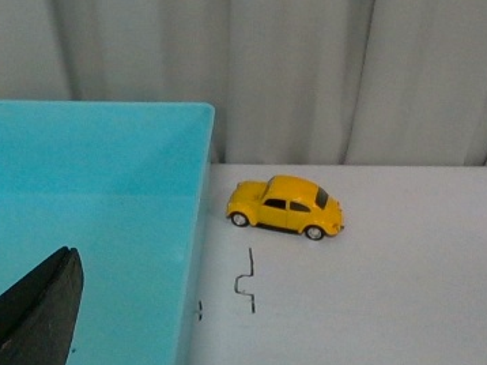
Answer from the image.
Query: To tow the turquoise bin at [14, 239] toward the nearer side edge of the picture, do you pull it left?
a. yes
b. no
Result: a. yes
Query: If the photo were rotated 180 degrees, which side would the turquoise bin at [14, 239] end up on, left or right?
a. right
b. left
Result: a. right
